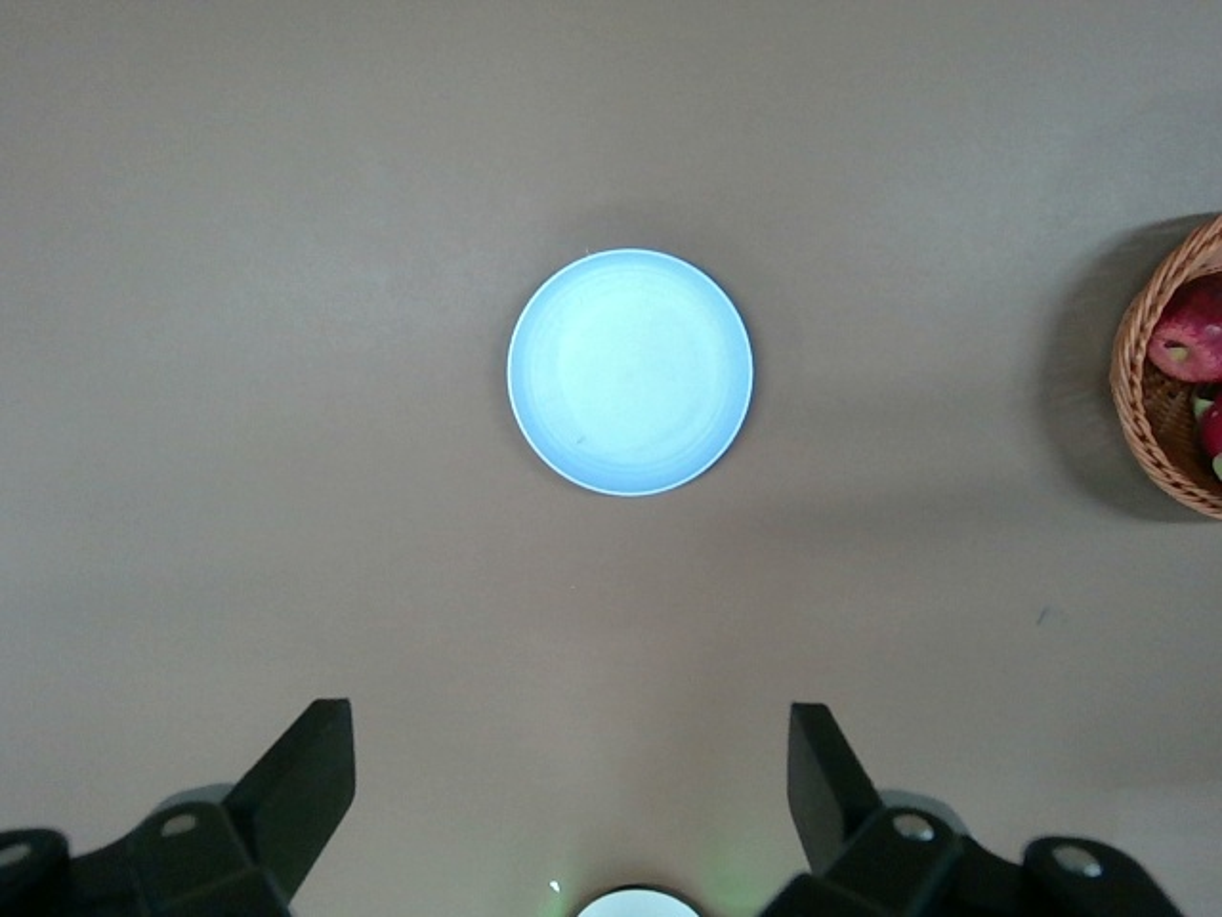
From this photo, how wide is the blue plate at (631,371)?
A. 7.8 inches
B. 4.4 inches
A
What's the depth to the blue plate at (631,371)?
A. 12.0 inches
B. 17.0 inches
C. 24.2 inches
C
